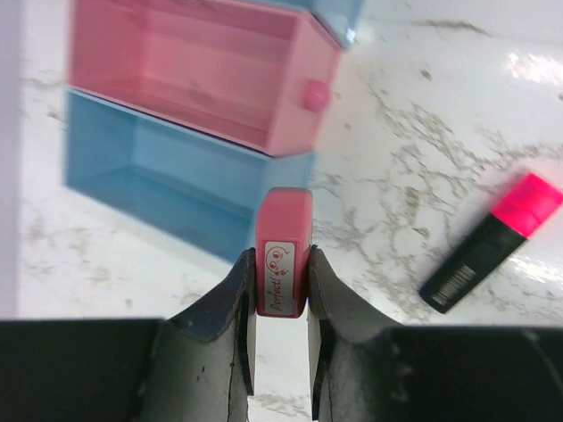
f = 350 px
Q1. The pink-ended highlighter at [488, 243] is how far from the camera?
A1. 21.4 cm

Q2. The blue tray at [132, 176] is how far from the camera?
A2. 31.2 cm

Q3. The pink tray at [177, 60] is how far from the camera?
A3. 29.0 cm

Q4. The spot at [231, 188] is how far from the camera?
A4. 29.1 cm

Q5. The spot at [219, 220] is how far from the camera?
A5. 27.5 cm

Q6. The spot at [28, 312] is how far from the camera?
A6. 43.0 cm

